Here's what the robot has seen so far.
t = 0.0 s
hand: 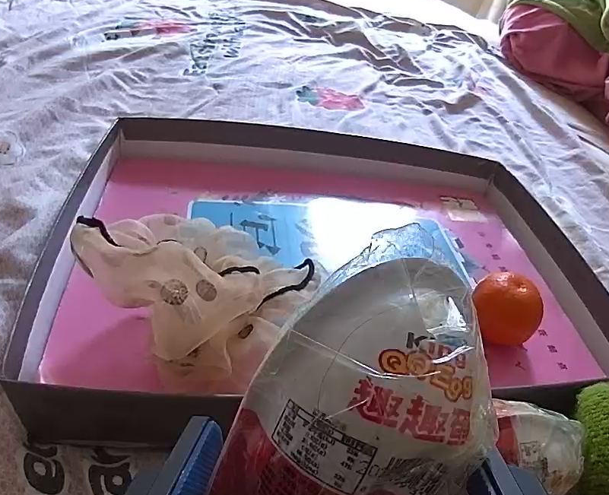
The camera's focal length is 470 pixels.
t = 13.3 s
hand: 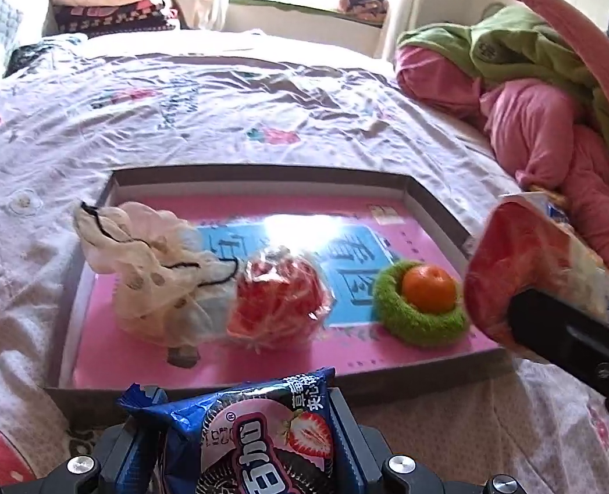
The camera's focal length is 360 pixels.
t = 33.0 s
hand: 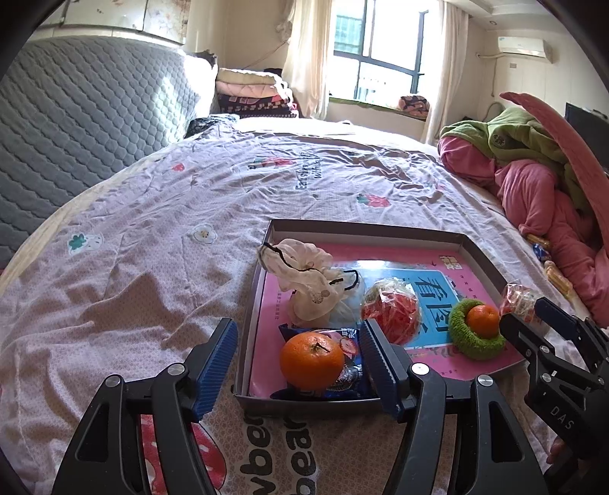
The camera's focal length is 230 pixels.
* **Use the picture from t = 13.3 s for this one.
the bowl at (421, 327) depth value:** 210 millimetres
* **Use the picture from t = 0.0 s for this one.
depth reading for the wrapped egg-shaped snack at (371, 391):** 80 millimetres
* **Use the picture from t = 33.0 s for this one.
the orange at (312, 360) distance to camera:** 123 millimetres
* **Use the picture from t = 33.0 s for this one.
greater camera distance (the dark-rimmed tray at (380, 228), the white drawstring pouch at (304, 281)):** the dark-rimmed tray
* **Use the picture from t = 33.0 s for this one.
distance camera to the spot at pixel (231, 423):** 127 millimetres
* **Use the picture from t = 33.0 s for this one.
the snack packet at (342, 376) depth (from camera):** 140 millimetres
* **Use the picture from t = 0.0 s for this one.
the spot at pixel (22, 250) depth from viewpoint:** 225 millimetres
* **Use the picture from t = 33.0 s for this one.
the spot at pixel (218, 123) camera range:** 811 millimetres
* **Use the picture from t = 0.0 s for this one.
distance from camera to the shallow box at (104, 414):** 146 millimetres
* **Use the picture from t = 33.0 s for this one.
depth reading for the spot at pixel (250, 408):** 131 millimetres
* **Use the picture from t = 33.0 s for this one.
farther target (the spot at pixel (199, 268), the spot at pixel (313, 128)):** the spot at pixel (313, 128)
